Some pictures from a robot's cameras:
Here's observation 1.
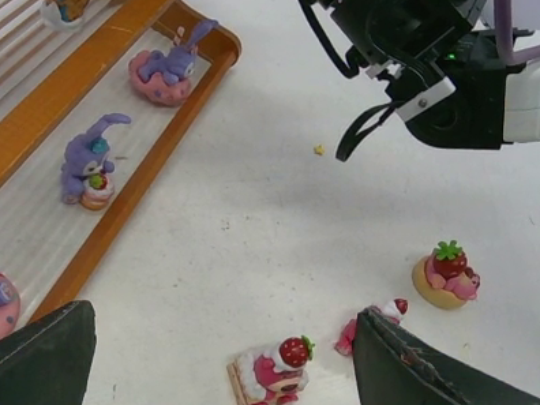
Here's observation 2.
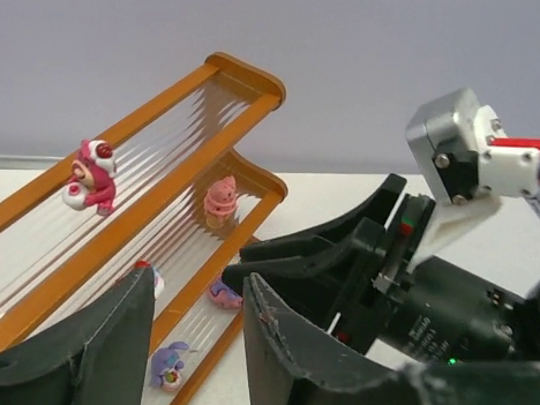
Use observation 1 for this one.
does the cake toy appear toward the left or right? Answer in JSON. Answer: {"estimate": "right"}
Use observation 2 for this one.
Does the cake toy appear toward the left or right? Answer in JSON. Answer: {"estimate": "left"}
